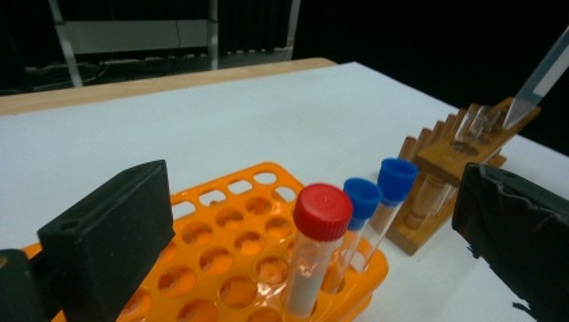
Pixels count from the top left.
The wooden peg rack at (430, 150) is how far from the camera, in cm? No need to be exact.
about 22 centimeters
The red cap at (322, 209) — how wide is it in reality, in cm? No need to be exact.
about 2 centimeters
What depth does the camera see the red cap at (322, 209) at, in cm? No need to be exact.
about 10 centimeters
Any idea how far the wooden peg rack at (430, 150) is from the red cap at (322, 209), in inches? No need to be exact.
about 6 inches
